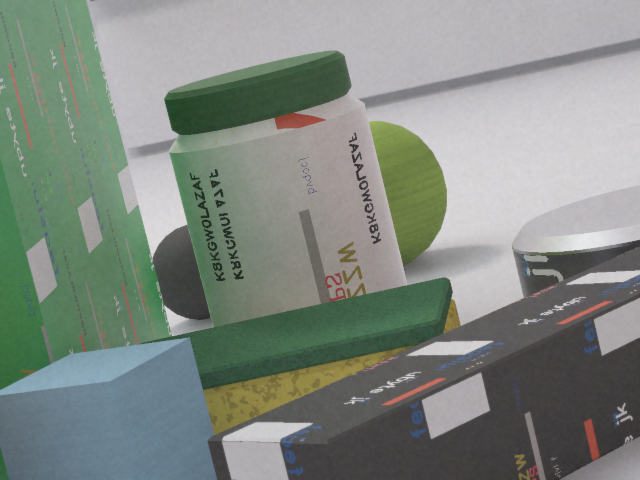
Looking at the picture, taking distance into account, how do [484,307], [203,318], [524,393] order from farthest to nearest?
[203,318] → [484,307] → [524,393]

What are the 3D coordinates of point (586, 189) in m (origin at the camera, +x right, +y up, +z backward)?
(0.122, 0.023, -0.984)

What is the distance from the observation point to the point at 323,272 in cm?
72.3

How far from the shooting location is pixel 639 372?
55.4 cm

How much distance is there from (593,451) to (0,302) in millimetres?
185

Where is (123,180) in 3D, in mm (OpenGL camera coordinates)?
(-73, 22, -803)

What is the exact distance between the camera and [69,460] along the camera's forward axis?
586mm

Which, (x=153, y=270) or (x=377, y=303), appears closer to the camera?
(x=377, y=303)

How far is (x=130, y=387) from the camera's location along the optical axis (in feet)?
1.91

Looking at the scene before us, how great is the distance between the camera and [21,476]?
0.59 metres

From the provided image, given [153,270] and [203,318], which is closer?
[153,270]

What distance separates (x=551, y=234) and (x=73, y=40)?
19.8 centimetres

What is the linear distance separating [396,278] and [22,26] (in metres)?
0.16

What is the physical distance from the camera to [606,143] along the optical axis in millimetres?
1122

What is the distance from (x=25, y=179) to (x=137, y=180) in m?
0.88

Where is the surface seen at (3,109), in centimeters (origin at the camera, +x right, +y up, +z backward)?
(-9.3, 3.9, -63.5)

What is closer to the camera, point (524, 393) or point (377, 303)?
point (524, 393)

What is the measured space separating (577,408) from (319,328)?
0.14 m

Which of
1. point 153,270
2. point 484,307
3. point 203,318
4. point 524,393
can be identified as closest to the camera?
point 524,393

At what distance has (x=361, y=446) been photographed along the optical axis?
48.8cm

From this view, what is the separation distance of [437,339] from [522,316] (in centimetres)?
2.3

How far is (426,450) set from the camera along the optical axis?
19.74 inches

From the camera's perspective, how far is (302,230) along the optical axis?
72.1cm
